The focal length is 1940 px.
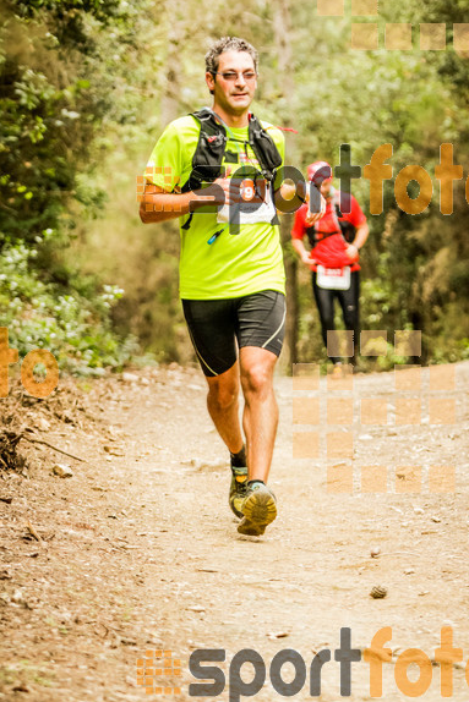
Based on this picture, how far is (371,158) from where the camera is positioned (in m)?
43.2

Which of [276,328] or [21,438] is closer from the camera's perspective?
[276,328]

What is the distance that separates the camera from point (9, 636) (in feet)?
22.5

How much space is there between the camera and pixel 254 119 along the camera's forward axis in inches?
418

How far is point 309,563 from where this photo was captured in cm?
966

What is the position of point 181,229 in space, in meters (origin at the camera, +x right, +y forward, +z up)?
(-0.29, 10.62, 0.67)

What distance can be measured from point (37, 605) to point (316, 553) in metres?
2.75

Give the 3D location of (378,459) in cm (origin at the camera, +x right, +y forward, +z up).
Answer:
(112, 1506, -84)

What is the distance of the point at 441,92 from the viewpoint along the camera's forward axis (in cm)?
3838

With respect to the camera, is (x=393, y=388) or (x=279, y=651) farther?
(x=393, y=388)

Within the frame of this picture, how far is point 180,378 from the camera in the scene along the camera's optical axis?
25671 mm

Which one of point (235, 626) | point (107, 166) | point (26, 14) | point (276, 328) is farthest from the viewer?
point (107, 166)

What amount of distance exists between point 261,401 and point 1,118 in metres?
11.6

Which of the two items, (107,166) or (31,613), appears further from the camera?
(107,166)

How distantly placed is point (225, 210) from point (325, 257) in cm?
1228

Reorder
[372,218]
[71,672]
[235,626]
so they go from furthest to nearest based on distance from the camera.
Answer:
[372,218], [235,626], [71,672]

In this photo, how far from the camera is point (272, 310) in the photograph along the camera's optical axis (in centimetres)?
1038

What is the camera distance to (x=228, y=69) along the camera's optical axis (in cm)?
1022

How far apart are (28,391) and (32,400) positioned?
0.56 m

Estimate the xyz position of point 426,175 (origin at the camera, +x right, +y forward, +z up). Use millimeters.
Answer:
(3773, 38147, 3448)

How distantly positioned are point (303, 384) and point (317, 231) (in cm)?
214

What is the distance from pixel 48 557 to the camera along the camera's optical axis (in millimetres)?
8869

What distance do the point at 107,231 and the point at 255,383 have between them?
32.5 metres
